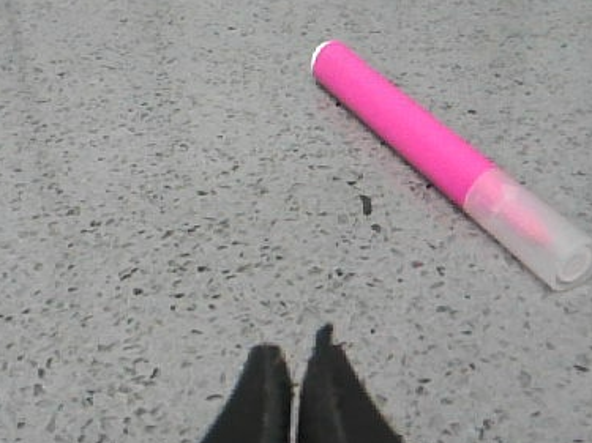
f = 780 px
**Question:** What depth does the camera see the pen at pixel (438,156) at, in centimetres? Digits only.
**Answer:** 21.9

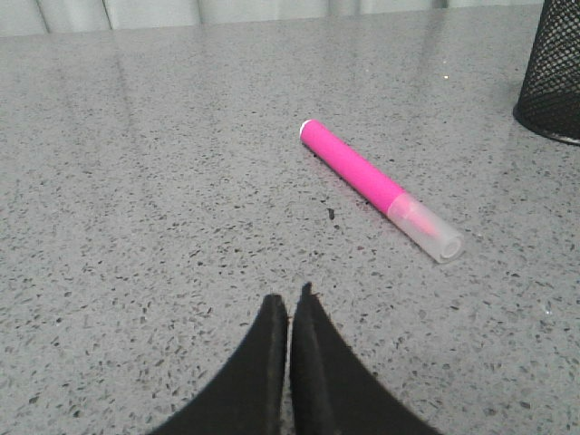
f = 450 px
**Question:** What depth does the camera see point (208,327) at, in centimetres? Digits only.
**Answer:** 16.7

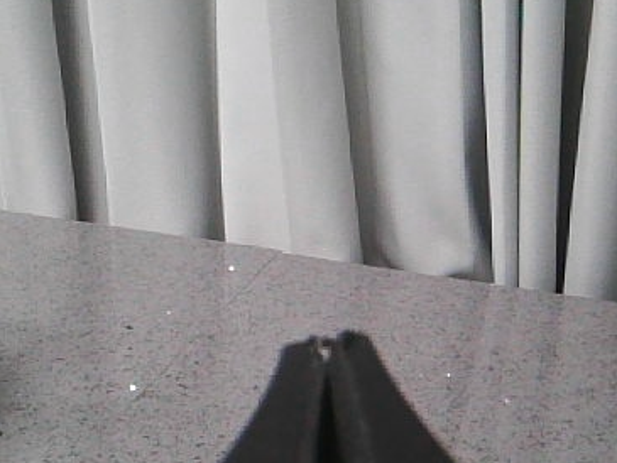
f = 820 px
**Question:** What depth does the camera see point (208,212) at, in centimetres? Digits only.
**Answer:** 78.8

